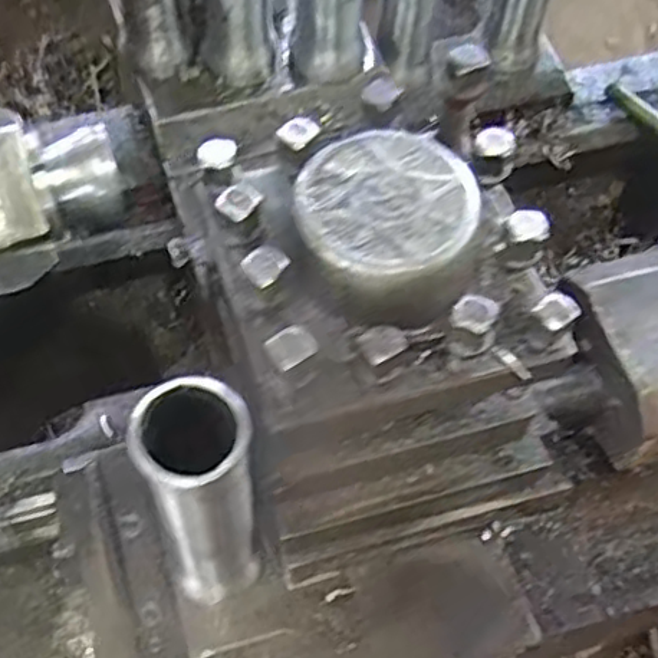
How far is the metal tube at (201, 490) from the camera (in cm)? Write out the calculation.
Opposite edges: (168, 380), (248, 588)
True size: about 11.7 cm
Apparent size = sqrt((248 - 168)^2 + (588 - 380)^2) = 223 px
Focal length: about 840 px
Distance = focal length * true size / apparent size = 840 * 11.7 / 223 = 44.1 cm
